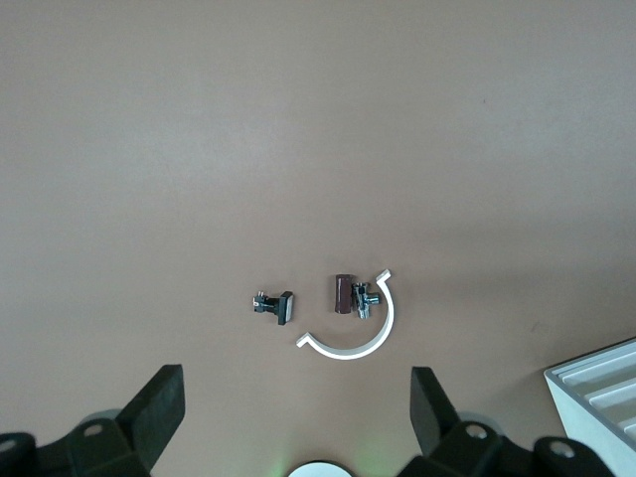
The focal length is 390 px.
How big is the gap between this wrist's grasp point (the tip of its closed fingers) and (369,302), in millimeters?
480

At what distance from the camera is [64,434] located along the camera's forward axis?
2.345 ft

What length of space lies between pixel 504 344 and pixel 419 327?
148 millimetres

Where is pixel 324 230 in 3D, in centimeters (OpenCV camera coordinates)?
(0.5, -2.1, 63.5)

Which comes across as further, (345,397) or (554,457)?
(345,397)

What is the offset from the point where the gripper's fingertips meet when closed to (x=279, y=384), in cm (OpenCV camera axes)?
(-6.3, 18.9, 51.8)

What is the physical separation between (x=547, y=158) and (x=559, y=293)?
0.737 feet

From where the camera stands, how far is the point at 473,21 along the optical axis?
1.885 feet

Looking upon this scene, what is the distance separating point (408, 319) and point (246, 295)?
0.279 m

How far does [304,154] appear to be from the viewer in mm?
616

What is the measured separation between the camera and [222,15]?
58.7 cm

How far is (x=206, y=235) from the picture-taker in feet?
2.112

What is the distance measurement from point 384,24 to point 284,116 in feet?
0.670

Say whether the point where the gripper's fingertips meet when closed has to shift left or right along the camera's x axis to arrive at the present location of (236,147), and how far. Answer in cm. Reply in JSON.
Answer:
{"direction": "left", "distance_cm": 12.7}

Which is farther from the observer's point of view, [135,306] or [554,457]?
[135,306]

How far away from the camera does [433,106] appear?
23.49 inches

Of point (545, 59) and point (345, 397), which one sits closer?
point (545, 59)

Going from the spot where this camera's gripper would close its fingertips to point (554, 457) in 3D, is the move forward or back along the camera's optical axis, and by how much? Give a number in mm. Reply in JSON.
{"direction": "back", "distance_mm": 72}

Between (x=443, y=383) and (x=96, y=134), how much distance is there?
719 millimetres

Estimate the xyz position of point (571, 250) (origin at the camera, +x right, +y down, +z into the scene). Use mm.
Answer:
(411, 13, 626)

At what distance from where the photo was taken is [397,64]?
58.9cm

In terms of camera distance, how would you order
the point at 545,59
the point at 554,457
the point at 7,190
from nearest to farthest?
the point at 554,457 < the point at 545,59 < the point at 7,190

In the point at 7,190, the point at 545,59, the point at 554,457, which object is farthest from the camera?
the point at 7,190

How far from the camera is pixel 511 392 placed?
669 mm

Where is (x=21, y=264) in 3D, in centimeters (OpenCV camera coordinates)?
(-52.2, 3.8, 66.4)

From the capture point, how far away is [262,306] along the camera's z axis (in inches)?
25.27

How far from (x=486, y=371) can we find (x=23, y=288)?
0.823 m
